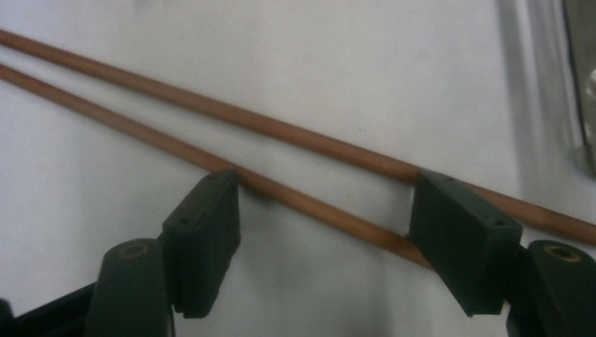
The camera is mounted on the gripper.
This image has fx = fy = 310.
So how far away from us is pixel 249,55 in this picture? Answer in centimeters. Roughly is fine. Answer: Roughly 11 centimeters.
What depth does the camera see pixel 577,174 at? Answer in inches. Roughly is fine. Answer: Looks like 4 inches.
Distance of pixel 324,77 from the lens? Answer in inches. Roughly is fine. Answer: It's roughly 4 inches from the lens.
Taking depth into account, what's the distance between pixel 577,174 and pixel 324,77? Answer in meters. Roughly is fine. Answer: That's roughly 0.10 meters.
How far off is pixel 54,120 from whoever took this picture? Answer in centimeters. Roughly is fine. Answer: Close to 11 centimeters.
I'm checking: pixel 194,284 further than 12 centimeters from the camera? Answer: No
